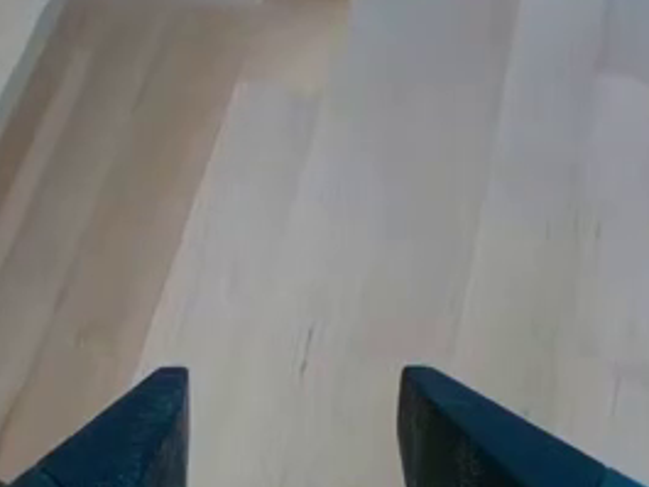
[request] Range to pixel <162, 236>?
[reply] ~38.7 cm
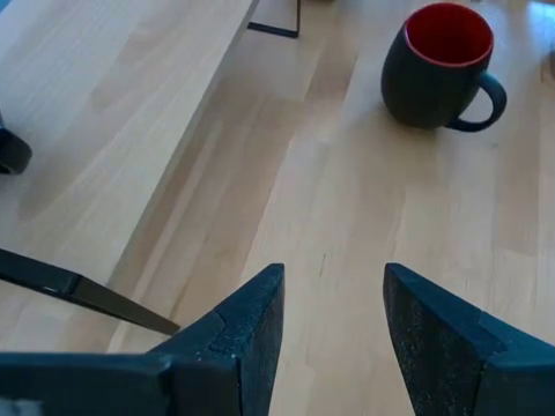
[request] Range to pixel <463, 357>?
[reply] ~6.2 cm
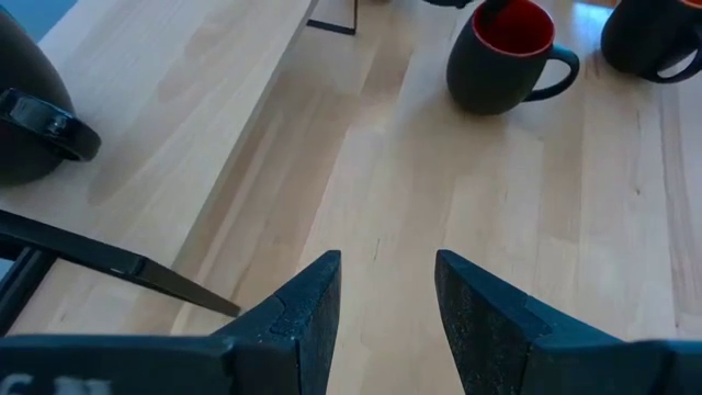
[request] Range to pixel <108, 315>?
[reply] ~33.7 cm
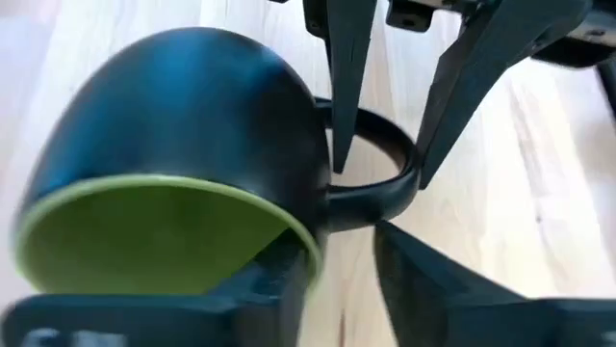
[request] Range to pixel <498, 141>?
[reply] ~22.3 cm
